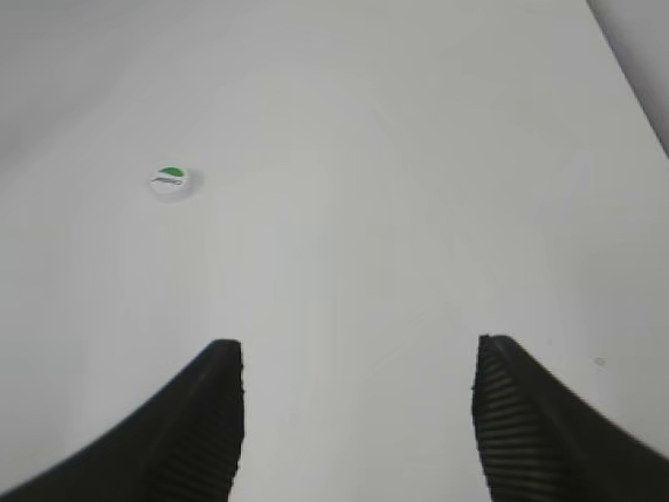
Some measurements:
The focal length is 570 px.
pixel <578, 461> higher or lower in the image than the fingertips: lower
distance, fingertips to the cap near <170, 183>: 391 mm
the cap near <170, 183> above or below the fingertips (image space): above
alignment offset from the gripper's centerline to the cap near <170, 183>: left: 149 mm / down: 64 mm
